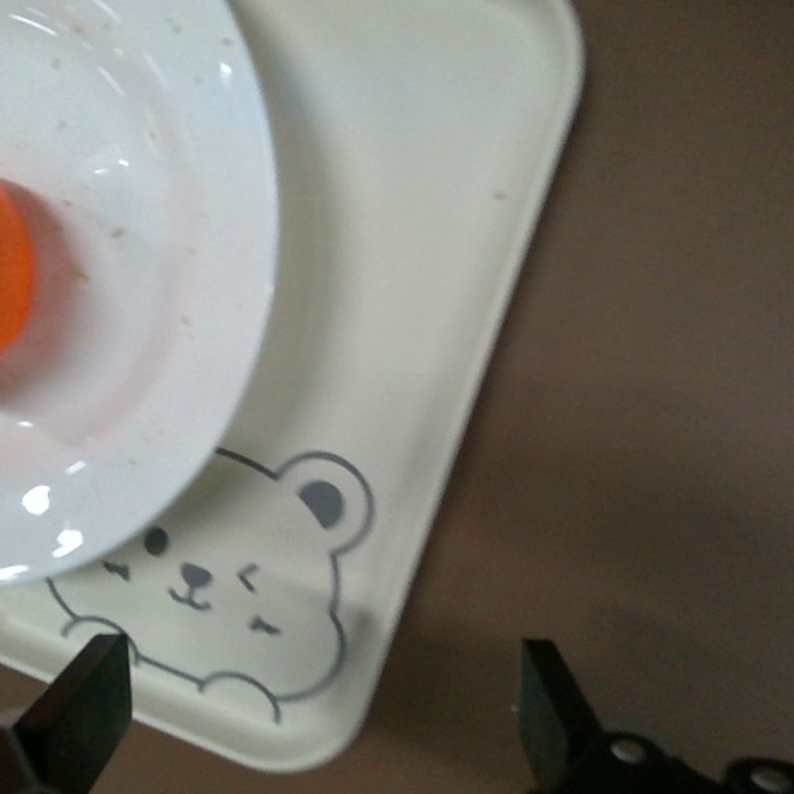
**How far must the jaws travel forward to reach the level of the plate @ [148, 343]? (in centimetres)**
6.3 cm

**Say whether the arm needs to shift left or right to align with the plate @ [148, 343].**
left

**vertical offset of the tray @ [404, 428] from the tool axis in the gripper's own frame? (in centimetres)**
4.9 cm up

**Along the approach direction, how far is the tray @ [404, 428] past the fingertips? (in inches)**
2.1 in

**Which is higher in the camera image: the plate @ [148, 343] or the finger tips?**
the plate @ [148, 343]

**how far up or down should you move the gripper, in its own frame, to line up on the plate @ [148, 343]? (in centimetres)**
7.6 cm up

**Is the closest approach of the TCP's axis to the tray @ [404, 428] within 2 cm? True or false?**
false

